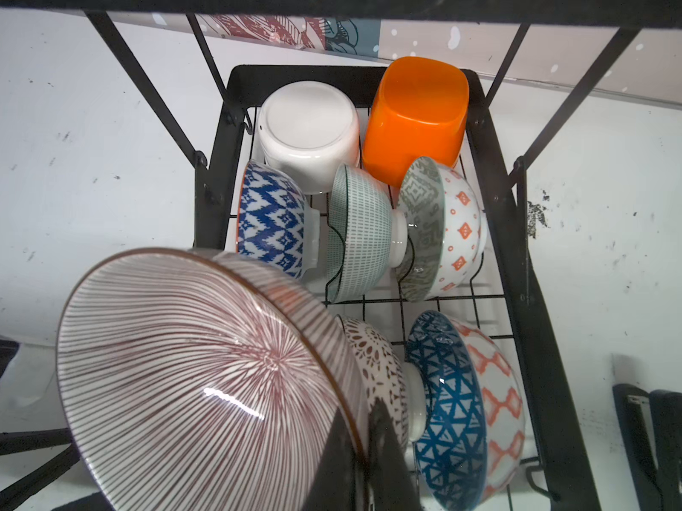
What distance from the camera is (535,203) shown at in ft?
1.09

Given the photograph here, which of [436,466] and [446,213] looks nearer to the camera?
[436,466]

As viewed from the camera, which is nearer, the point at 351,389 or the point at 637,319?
the point at 351,389

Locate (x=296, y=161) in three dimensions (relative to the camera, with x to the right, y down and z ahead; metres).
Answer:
(-0.041, -0.084, 0.278)

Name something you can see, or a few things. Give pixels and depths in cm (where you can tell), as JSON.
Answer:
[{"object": "red-striped bowl", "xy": [201, 376], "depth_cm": 13.3}, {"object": "dish rack", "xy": [217, 177]}]

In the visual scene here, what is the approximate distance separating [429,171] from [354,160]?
3.96 inches

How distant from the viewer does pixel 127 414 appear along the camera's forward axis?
0.12 meters

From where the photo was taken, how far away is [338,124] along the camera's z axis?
28.3 centimetres

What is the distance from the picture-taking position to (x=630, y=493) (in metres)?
0.23

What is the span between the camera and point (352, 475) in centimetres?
6.7

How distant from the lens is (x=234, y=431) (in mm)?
134

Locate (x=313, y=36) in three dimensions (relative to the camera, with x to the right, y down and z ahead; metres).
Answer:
(-0.043, -0.330, 0.462)

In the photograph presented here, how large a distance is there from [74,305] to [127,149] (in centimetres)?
35.4

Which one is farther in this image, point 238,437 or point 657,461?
point 657,461

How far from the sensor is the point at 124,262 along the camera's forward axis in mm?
96

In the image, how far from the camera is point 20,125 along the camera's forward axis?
39.1 cm

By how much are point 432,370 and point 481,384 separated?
3.4 cm

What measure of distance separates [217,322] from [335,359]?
7.1 cm
